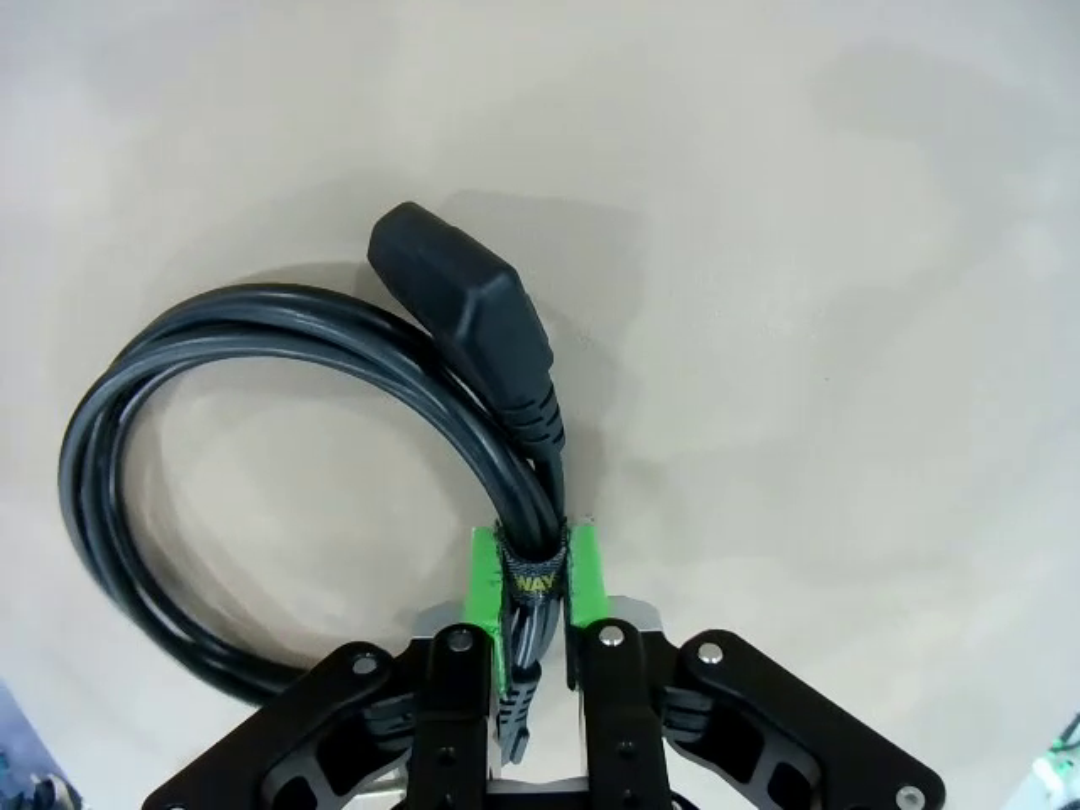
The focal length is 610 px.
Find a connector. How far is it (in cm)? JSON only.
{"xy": [466, 296], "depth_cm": 10.0}
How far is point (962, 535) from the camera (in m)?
0.167
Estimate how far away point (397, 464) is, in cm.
15.1
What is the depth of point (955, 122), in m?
0.119
